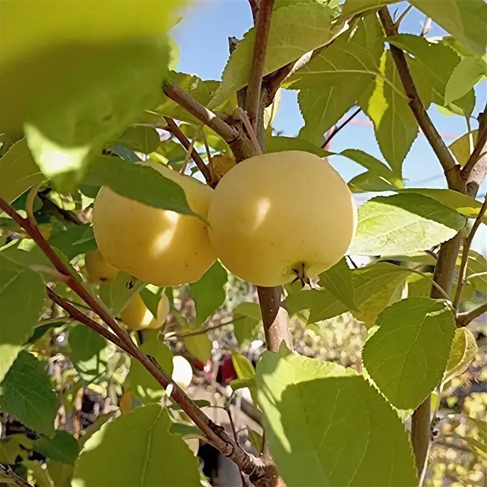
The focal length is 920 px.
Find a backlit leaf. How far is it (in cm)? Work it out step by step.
Pixel: (403, 224)
Edge pixels: (357, 232), (464, 217)
Apparent size = sqrt((464 - 357)**2 + (232 - 217)**2) = 108 px
Physical size ~ 5.0 cm
Distance = focal length * physical size / apparent size = 920 * 5.0 / 108 = 42.6 cm
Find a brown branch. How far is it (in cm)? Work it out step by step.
Pixel: (419, 104)
Edge pixels: (378, 10), (454, 184)
Apparent size = sqrt((454 - 378)**2 + (184 - 10)**2) = 190 px
Physical size ~ 10.6 cm
Distance = focal length * physical size / apparent size = 920 * 10.6 / 190 = 51.3 cm
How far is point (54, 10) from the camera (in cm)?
22.7
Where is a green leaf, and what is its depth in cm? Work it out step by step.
Pixel: (93, 106)
Edge pixels: (37, 162), (164, 36)
Apparent size = sqrt((164 - 37)**2 + (162 - 36)**2) = 179 px
Physical size ~ 4.9 cm
Distance = focal length * physical size / apparent size = 920 * 4.9 / 179 = 25.2 cm
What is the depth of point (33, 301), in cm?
32.9
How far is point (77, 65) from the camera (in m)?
0.243
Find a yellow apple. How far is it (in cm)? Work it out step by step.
Pixel: (282, 217)
Edge pixels: (210, 235), (352, 200)
Apparent size = sqrt((352 - 210)**2 + (235 - 200)**2) = 146 px
Physical size ~ 5.9 cm
Distance = focal length * physical size / apparent size = 920 * 5.9 / 146 = 37.2 cm
